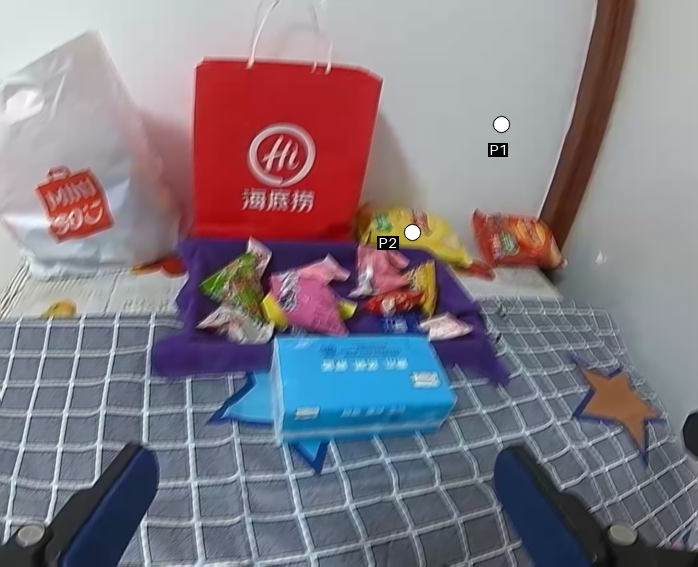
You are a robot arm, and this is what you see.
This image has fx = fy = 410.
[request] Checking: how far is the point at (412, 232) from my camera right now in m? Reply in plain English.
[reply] Approximately 0.642 m.
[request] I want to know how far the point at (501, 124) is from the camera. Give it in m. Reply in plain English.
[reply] Estimated at 0.684 m.
